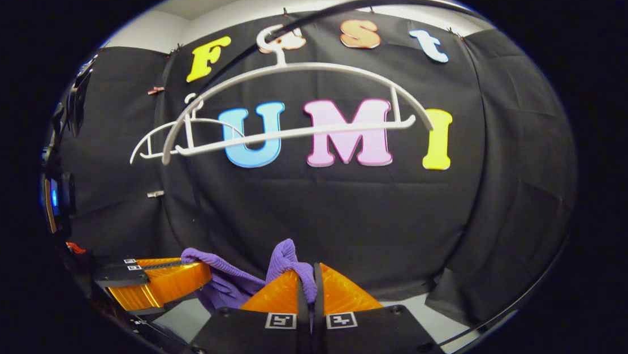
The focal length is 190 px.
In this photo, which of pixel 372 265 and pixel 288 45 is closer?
pixel 288 45

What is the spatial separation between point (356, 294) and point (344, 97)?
29.62 inches

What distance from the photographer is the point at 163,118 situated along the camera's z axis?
0.73m

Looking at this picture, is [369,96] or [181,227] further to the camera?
[181,227]

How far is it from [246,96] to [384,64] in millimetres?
650

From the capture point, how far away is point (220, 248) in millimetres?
856

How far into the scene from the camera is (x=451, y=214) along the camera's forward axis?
2.332ft

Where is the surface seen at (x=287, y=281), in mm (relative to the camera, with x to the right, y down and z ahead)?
(-17, 79, 102)

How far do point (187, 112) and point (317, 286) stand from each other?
255 millimetres

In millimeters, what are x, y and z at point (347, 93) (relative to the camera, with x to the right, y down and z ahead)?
(143, -393, 674)

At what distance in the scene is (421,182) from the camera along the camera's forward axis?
27.40 inches

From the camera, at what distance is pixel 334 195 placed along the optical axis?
2.407ft

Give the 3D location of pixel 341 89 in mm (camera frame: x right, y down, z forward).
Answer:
(117, -413, 672)

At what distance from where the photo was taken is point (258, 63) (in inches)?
26.18

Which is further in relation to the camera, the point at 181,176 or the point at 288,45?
the point at 181,176

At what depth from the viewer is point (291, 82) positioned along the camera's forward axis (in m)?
0.68

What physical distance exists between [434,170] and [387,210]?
29.9 cm

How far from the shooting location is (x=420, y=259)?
0.76 metres

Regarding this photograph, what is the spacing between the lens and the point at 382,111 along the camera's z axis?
661 millimetres

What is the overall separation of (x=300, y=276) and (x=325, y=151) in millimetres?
621

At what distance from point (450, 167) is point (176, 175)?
140.5 centimetres
